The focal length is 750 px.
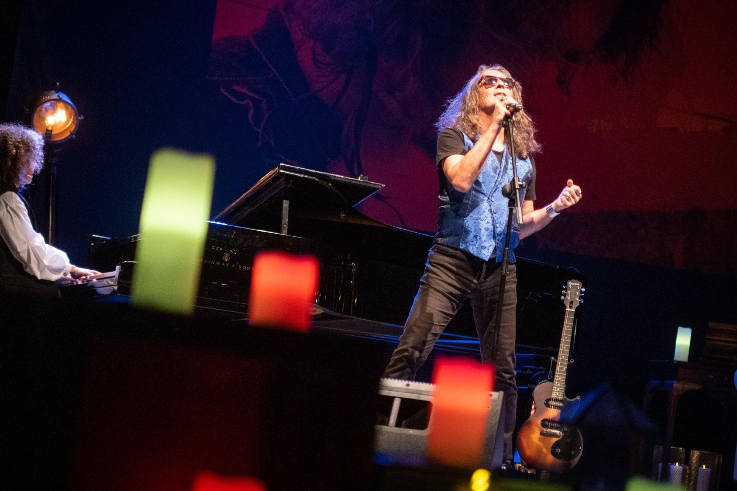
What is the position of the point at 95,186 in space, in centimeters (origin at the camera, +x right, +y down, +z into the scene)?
(-172, -37, 472)

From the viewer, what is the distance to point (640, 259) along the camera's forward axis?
5.35 meters

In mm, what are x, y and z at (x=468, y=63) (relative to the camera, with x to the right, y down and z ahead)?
(696, -1269, 5187)

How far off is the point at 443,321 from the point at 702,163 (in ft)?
11.9

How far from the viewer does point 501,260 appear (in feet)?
8.85

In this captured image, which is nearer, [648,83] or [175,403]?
[175,403]

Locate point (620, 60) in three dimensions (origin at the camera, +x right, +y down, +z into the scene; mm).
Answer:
(1814, -1333, 5383)

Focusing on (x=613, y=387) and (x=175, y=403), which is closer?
(x=175, y=403)

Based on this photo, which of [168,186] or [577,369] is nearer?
[168,186]

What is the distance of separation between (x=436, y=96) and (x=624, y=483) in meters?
4.11

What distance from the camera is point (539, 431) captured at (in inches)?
148

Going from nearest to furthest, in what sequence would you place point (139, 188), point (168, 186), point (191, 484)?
1. point (191, 484)
2. point (168, 186)
3. point (139, 188)

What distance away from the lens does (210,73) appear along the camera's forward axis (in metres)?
4.88

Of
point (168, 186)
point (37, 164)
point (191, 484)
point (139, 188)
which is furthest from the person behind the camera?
point (139, 188)

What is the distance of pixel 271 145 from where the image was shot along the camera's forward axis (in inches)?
195

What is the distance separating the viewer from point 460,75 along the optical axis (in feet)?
17.0

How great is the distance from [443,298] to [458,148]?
1.81 feet

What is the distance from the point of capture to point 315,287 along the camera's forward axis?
3.60 m

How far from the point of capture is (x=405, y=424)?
10.1 ft

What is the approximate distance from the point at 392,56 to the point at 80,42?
2.00 metres

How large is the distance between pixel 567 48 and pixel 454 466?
182 inches

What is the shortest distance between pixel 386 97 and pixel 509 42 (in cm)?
98

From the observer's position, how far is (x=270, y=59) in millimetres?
4940
